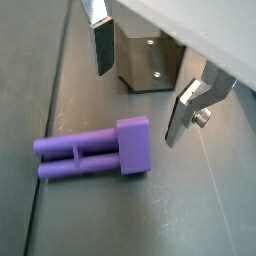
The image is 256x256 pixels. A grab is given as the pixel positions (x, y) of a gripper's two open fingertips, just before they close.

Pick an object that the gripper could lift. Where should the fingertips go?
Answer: [[107, 175], [108, 128]]

